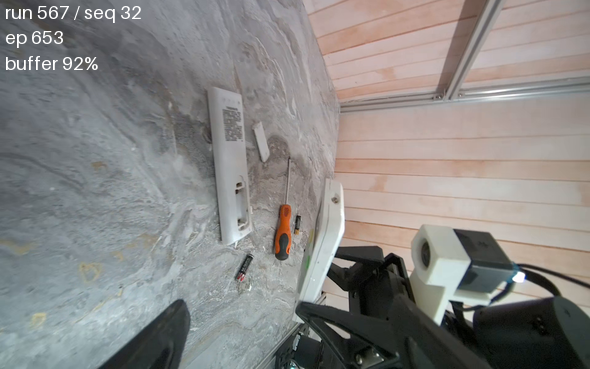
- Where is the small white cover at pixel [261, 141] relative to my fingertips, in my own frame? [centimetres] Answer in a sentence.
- Move the gripper 4.0 cm to the left, 0.4 cm up and 27.4 cm forward.
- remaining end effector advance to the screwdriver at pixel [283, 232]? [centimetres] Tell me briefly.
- 26.6 cm more.
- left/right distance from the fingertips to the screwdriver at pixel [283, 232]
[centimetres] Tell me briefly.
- About 0.7 cm to the left, I think.
